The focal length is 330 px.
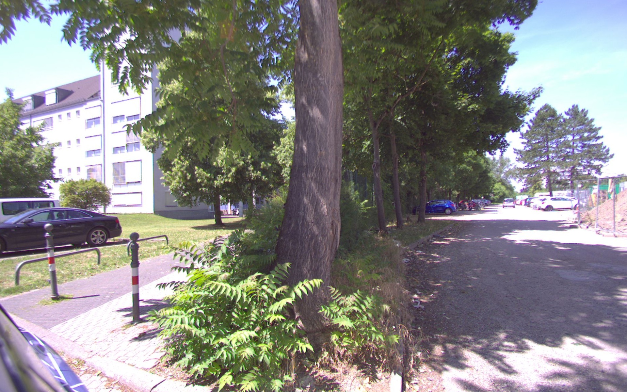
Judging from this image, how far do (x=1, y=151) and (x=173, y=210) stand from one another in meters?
14.9

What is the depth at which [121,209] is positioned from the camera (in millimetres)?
32950

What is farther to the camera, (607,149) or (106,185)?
(607,149)

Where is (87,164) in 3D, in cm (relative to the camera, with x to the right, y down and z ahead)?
(-2382, -321, 3512)

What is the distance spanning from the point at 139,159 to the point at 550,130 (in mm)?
63050

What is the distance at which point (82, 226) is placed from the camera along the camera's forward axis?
35.2 feet

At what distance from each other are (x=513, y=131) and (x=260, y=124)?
17577 millimetres

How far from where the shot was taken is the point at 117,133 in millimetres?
33349

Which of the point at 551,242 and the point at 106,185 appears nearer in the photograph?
the point at 551,242

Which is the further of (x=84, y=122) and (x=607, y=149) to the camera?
(x=607, y=149)

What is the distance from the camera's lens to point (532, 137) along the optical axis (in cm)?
5676

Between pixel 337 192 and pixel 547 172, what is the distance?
65.4 metres

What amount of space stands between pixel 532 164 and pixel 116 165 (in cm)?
6748

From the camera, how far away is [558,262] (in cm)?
707

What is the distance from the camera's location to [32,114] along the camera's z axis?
4015cm

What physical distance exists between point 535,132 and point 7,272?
7013 cm

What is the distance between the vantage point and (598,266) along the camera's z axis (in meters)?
6.46

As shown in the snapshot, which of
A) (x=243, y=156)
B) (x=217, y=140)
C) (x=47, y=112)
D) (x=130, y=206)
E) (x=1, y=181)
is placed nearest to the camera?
(x=217, y=140)

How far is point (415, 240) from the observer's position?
9711 mm

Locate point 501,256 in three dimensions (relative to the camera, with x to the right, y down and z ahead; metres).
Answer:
(4.58, 1.41, 7.72)

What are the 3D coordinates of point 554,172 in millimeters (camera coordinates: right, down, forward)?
(45522, -4003, 60401)

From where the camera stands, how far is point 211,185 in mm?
16965

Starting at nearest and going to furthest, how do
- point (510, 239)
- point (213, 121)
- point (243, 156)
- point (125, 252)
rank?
point (213, 121) → point (125, 252) → point (510, 239) → point (243, 156)
